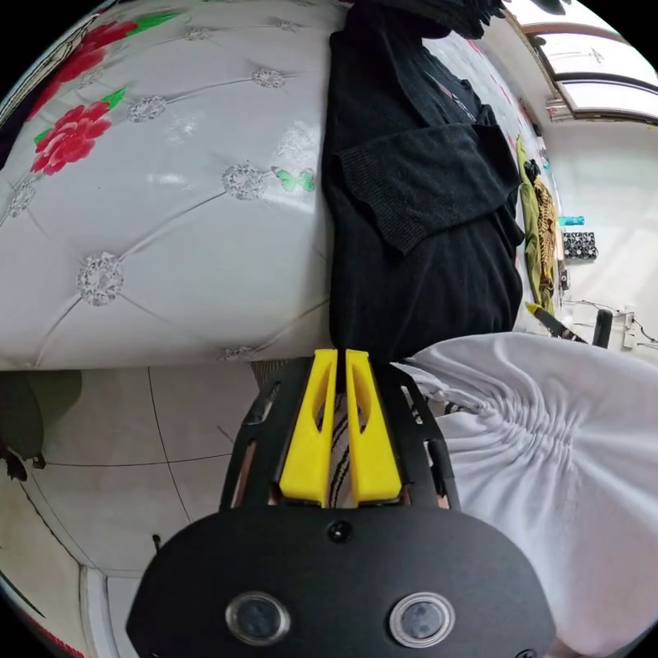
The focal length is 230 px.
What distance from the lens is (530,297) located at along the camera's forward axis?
476mm

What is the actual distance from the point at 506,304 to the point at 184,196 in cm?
43.2

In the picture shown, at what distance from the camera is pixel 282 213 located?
0.14 m

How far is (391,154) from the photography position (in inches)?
7.14

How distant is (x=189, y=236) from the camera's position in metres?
0.11

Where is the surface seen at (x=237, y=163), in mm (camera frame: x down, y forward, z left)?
(-108, 124, 61)

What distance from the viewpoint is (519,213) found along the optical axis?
0.41 m

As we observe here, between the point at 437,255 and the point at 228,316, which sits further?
the point at 437,255

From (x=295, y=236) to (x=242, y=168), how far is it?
0.194 feet

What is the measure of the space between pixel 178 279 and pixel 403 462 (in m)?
0.14

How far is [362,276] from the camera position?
16.6 centimetres

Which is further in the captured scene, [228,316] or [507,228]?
[507,228]

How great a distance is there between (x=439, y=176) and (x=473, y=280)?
0.13 meters

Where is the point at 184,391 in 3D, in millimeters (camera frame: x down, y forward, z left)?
(203, 697, 501)

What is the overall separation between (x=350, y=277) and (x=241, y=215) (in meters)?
0.08

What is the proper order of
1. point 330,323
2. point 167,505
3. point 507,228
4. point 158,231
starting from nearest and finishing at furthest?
point 158,231
point 330,323
point 507,228
point 167,505

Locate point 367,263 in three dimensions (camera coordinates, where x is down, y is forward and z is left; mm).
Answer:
(-49, 168, -28)

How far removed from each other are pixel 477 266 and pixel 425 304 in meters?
0.14

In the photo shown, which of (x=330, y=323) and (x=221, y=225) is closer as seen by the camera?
(x=221, y=225)

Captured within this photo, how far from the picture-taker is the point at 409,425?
0.245 ft

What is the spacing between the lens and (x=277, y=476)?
59 millimetres

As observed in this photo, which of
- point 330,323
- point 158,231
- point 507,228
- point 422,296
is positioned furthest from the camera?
point 507,228

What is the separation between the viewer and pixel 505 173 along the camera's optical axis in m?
0.31
